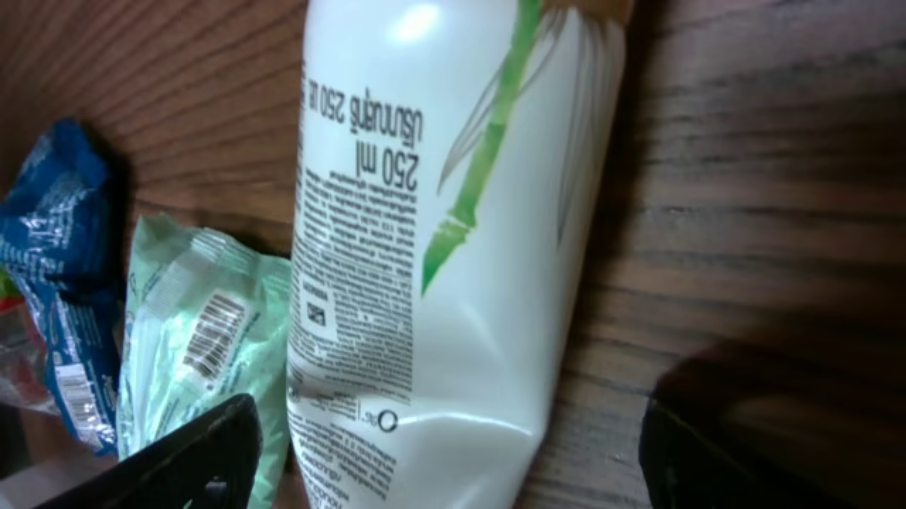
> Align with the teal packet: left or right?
left
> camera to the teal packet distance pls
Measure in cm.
14.2 centimeters
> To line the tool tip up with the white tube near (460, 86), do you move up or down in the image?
up
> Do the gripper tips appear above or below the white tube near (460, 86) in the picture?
below
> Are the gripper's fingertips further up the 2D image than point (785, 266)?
no
